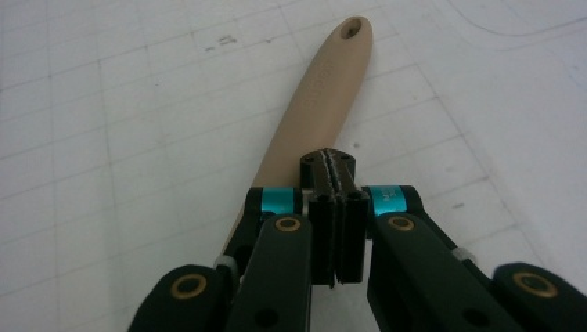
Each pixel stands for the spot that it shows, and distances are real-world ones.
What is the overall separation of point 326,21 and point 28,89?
147 mm

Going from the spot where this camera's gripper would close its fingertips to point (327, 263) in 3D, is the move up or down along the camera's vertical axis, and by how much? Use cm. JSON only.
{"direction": "down", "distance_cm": 1.8}

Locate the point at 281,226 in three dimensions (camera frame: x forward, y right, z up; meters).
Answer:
(0.068, -0.003, -0.014)

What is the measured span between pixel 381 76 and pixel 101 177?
0.127 m

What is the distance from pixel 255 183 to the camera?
100 millimetres

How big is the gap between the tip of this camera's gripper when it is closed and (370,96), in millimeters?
48

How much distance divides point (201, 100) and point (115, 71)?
0.048m

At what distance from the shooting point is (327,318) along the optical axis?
0.099 metres

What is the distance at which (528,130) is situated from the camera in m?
0.120

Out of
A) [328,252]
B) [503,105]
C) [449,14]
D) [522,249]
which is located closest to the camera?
[328,252]

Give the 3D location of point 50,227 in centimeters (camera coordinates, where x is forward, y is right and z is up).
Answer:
(11.6, -9.5, -2.4)

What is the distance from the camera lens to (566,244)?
104 millimetres

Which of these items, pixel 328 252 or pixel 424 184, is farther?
pixel 424 184

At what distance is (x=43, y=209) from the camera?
11.9cm

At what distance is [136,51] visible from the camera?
14.7 centimetres

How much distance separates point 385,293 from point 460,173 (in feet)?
0.237

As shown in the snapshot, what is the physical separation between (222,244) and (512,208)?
107 millimetres

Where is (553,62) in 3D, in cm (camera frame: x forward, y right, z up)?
(13.2, 11.4, 4.5)

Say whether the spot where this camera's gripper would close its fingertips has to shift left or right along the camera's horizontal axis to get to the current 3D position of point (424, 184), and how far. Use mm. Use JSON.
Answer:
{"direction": "right", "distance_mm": 41}

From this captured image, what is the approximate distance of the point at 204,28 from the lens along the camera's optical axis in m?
0.151

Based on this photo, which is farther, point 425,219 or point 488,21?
point 488,21

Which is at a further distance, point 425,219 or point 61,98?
point 61,98

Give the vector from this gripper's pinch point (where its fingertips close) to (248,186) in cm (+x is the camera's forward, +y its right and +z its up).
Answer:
(0.6, -2.6, -0.2)

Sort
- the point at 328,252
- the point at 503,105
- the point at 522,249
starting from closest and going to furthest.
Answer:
the point at 328,252 → the point at 522,249 → the point at 503,105

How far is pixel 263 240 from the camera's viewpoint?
0.062 metres

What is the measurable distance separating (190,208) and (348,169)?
0.210 ft

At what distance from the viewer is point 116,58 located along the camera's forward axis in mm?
146
